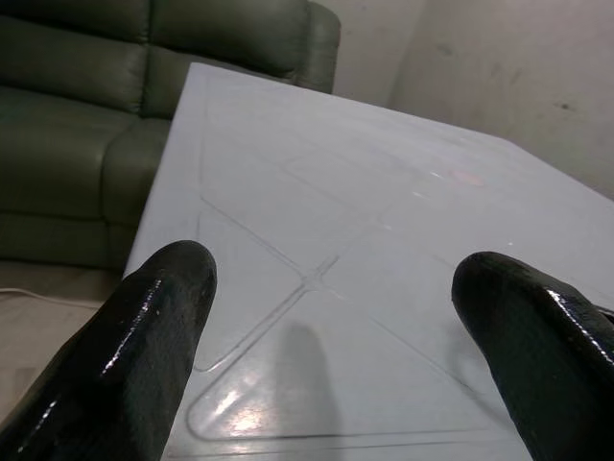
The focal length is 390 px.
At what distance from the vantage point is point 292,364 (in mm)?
169

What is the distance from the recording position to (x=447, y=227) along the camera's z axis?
1.182 feet

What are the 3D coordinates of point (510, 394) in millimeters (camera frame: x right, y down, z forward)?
(41, 34, 79)

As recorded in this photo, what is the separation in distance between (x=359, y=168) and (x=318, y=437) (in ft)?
1.121

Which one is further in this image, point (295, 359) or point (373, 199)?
point (373, 199)

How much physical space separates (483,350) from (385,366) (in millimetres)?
98

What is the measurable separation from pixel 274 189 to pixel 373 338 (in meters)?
0.169

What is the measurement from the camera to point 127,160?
3.049 ft

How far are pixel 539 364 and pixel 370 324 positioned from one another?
0.139 meters

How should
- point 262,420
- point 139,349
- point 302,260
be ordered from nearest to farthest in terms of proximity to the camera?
point 139,349
point 262,420
point 302,260

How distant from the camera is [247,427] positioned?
138 mm

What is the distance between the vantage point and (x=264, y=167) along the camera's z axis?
36.6 cm

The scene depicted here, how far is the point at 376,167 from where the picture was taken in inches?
18.44

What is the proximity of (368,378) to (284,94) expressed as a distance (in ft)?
2.016

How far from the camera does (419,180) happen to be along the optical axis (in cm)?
47.4

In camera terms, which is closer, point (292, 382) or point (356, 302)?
point (292, 382)

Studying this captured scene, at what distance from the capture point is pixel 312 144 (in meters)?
0.479

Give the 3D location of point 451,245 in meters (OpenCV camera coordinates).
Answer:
(0.118, 0.014, 0.327)

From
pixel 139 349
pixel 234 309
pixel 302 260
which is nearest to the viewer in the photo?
pixel 139 349

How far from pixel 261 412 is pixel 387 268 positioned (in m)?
0.144

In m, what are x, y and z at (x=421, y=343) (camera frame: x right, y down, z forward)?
(0.058, 0.060, 0.205)

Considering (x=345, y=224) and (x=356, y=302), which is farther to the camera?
(x=345, y=224)

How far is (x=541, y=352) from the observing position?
7.0 centimetres
